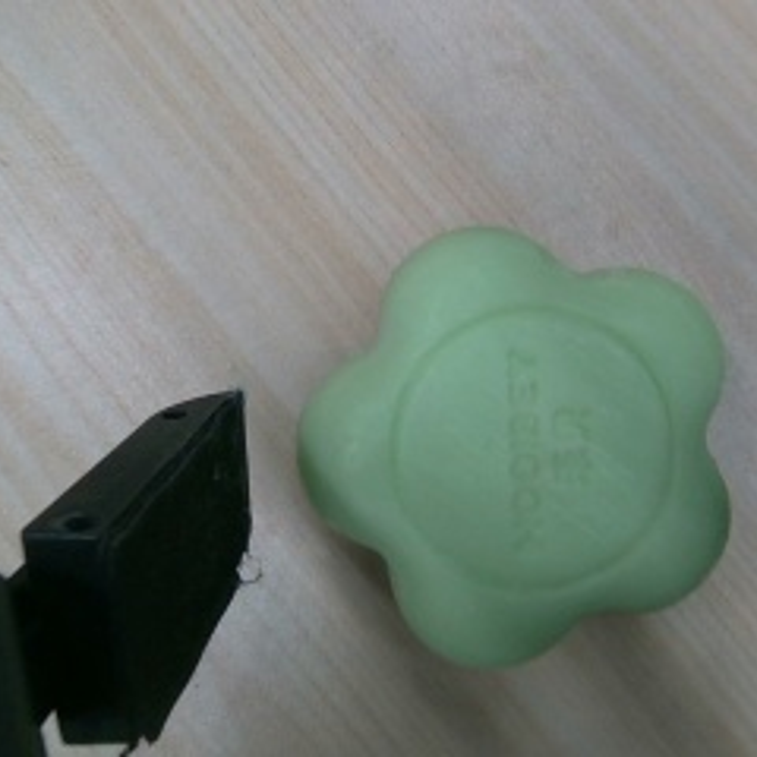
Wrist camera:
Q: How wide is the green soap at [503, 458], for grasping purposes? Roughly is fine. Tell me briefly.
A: The green soap at [503, 458] measures 6 centimeters across.
